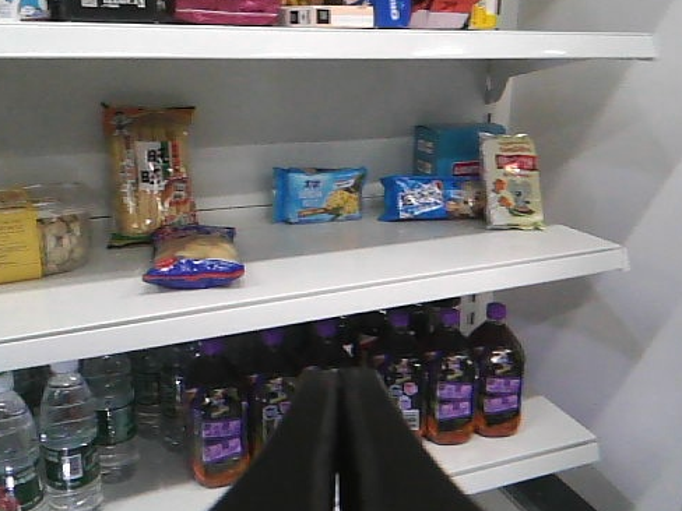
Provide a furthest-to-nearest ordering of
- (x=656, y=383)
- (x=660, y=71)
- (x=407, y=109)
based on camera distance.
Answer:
(x=407, y=109)
(x=656, y=383)
(x=660, y=71)

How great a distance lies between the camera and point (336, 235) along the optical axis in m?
1.04

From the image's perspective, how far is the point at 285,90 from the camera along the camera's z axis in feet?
3.62

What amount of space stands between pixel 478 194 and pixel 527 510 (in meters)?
0.60

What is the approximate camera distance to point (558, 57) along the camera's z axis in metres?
0.87

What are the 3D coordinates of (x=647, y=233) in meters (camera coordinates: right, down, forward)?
(0.465, -0.033, 1.054)

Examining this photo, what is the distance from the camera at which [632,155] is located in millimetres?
1063

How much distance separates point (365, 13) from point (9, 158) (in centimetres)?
54.3

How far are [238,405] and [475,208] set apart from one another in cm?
50.8

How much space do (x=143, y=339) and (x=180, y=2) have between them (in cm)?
36.4

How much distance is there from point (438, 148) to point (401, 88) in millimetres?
132

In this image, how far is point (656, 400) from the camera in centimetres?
107.9

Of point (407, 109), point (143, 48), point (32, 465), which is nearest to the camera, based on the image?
point (143, 48)

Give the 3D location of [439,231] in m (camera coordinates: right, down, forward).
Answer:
(0.153, -0.038, 1.068)

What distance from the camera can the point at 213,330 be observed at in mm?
764

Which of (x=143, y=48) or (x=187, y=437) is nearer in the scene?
(x=143, y=48)

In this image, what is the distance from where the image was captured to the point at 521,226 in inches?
42.54

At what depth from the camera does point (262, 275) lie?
2.820 feet

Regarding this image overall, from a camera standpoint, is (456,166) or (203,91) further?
(456,166)

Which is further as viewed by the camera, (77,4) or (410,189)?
(410,189)

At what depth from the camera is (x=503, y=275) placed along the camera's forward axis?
0.92m

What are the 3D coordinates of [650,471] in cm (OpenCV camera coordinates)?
(49.1, 34.3, 111.0)

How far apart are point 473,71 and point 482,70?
0.02m
